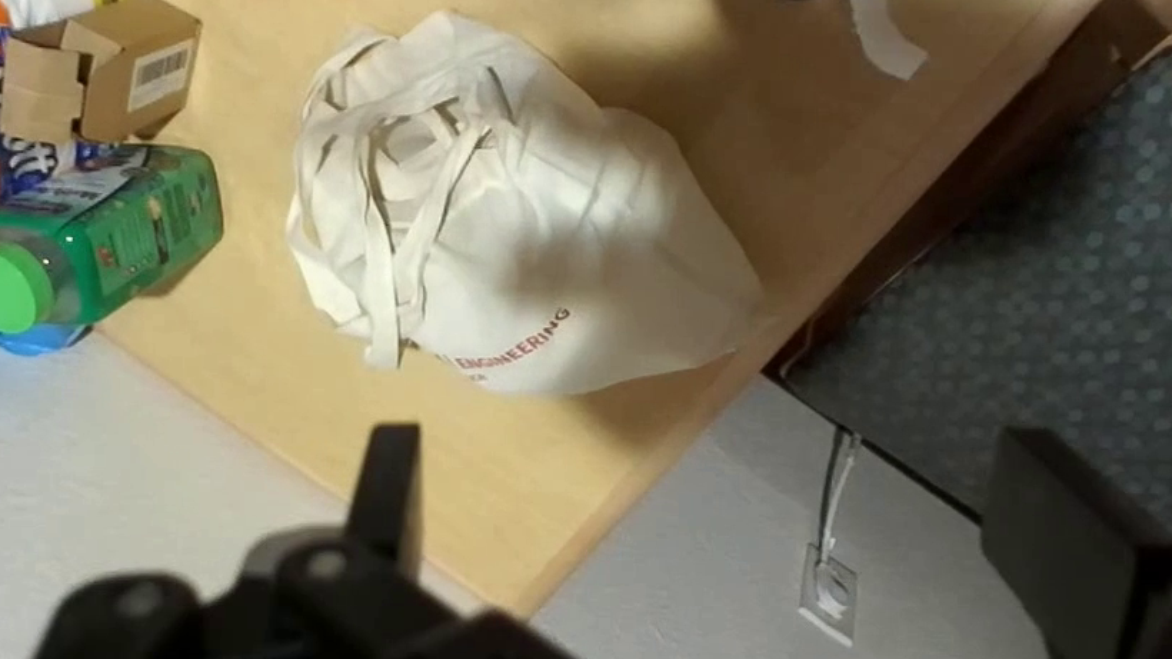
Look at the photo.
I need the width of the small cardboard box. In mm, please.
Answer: The small cardboard box: about 86 millimetres.
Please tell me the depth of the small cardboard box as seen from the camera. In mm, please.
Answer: I'd estimate 671 millimetres.
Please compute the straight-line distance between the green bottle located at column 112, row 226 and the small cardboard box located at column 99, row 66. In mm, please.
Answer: Somewhere around 103 millimetres.
